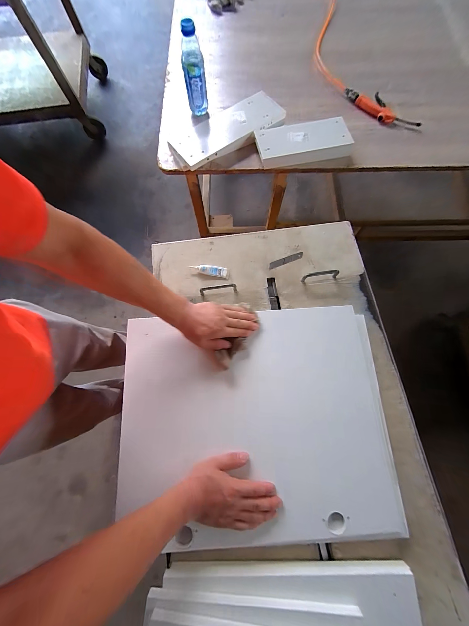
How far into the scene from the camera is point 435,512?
46.2cm

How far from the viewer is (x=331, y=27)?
36.39 inches

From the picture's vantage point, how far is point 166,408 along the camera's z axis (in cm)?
48.0

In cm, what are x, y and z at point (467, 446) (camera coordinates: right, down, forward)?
(135.5, 77.6, 129.7)

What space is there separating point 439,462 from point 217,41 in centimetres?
249.7

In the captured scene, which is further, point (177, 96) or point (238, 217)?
point (238, 217)

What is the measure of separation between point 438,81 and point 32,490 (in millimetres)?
2577

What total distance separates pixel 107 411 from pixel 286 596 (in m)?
0.764

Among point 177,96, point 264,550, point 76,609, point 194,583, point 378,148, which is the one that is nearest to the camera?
point 76,609

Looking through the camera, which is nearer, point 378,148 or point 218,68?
point 378,148

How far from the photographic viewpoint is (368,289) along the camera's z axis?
1.949 ft

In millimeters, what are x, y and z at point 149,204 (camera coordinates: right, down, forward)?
(-667, -850, 1739)

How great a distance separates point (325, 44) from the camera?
0.890 metres

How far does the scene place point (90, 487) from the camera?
1.126 metres

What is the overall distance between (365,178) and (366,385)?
1560 mm

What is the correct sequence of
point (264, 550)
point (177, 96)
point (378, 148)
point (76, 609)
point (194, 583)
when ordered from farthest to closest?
point (177, 96) → point (378, 148) → point (264, 550) → point (194, 583) → point (76, 609)

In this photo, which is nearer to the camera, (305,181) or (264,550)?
(264,550)

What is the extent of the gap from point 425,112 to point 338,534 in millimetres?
1344

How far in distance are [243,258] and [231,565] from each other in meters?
0.664

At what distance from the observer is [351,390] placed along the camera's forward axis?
1.640 ft

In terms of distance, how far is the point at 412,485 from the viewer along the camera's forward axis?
18.62 inches

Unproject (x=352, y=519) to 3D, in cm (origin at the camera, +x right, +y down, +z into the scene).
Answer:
(22.7, 39.5, 42.7)

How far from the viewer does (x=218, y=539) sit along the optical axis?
0.427m
